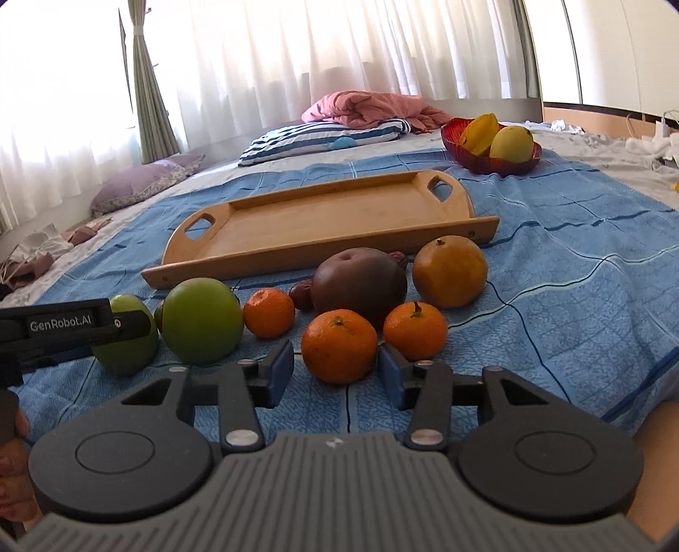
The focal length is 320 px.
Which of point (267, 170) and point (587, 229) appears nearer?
point (587, 229)

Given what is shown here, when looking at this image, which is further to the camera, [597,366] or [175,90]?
[175,90]

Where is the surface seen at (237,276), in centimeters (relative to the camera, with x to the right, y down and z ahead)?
(-9.8, 0.6, 30.4)

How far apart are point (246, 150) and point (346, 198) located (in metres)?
1.021

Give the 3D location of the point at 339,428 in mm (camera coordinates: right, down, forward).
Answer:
(2, 76, 139)

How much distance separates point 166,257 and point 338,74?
1607mm

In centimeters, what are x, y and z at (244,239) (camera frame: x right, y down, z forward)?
(-11.5, -3.9, 38.6)

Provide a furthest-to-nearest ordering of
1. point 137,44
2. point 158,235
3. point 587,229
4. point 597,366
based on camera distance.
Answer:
point 137,44, point 158,235, point 587,229, point 597,366

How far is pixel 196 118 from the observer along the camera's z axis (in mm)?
1614

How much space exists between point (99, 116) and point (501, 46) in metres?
2.259

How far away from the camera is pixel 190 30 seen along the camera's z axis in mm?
1307

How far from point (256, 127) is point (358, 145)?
0.814 m

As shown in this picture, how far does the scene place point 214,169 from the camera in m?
1.519

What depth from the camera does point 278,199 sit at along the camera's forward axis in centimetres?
51.2

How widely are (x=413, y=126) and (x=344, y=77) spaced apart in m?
0.554

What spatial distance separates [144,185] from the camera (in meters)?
1.199

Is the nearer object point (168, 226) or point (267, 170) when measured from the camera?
point (168, 226)

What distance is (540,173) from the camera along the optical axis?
47.1 cm

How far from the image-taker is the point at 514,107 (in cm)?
149.7

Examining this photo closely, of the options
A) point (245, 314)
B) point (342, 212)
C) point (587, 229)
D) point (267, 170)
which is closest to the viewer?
point (245, 314)

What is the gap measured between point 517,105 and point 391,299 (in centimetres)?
195.6

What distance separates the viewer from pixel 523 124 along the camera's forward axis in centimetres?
124.7

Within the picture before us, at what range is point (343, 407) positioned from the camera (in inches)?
5.89
